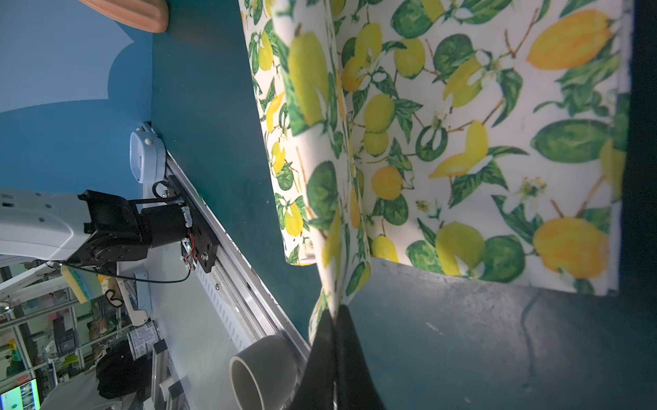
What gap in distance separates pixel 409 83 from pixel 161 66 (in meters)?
0.498

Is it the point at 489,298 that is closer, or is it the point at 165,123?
the point at 489,298

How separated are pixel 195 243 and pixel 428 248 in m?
0.384

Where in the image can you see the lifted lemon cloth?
[462,141]

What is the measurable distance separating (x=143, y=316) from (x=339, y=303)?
86.9 centimetres

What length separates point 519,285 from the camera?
12.3cm

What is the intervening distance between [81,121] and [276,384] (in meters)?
0.626

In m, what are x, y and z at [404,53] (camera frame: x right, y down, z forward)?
(0.047, -0.082, 0.140)

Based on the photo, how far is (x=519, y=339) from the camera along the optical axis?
126 mm

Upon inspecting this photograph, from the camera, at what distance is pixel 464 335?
0.144m

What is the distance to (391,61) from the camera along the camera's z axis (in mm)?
145

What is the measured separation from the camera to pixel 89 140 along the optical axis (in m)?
0.511

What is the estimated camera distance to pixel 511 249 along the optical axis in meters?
0.113

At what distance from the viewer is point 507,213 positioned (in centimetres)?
11.3

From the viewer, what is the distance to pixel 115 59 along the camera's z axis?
46.4 cm

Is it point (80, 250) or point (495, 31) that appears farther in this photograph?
point (80, 250)

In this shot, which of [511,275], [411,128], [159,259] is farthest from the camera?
[159,259]

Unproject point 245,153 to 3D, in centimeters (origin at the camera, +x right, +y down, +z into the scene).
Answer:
(-10.0, -5.0, 28.1)

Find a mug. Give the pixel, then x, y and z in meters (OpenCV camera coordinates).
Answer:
[262,368], at (-0.064, 0.160, 0.231)
